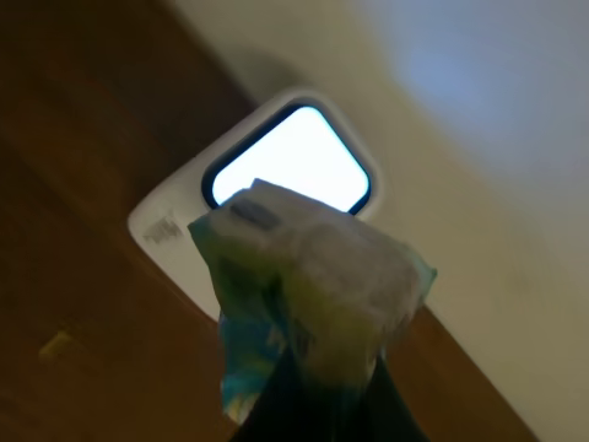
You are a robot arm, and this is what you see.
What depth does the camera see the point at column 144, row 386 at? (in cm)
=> 23.6
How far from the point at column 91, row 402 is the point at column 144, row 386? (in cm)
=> 2.7
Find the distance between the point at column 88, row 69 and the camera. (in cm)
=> 26.4
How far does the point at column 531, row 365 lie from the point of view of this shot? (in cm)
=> 33.6
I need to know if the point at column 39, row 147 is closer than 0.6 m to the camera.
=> Yes.
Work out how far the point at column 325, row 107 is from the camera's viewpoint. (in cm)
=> 23.5
